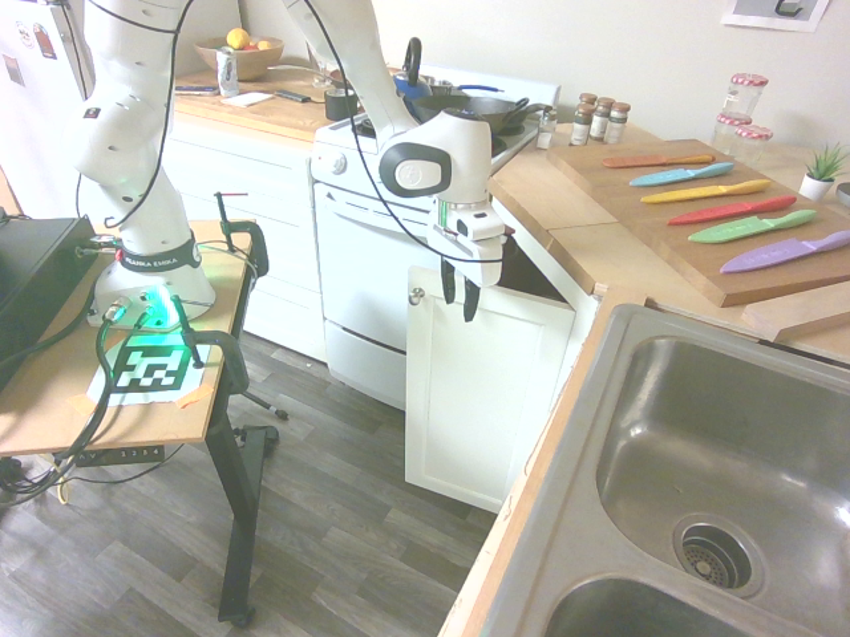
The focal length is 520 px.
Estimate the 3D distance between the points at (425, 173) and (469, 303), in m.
0.25
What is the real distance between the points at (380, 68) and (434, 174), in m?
0.19
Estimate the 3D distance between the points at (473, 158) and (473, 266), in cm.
16.7
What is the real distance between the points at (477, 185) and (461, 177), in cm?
3.1
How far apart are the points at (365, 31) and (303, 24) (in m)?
0.08
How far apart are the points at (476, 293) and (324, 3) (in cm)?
48.4
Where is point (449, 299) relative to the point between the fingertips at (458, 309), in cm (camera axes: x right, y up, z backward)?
-1.6, 2.0, -1.9
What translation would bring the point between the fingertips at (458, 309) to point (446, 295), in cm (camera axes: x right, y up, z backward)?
-2.2, 2.8, -1.2
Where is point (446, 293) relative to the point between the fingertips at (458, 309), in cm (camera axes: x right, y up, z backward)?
-2.2, 3.0, -1.0
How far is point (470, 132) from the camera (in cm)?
77.0
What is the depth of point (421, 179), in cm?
78.4
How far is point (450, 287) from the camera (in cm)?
98.0
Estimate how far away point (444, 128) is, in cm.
77.2
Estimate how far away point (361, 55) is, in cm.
73.8
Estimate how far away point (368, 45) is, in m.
0.72
